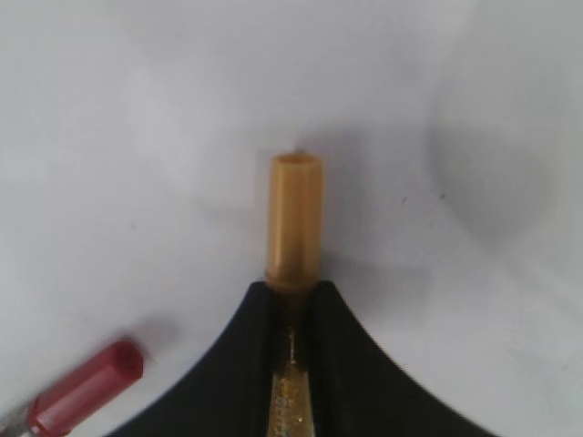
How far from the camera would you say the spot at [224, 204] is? 11.4 centimeters.
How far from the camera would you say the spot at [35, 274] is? 12.0 centimeters.
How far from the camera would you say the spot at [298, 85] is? 10.4 centimeters.
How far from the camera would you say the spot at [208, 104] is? 10.5 centimeters.
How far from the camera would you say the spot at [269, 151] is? 10.9 centimeters.
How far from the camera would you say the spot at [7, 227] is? 11.6 centimeters.
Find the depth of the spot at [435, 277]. 12.2 centimeters.
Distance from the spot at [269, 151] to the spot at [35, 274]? 7.1 centimeters.
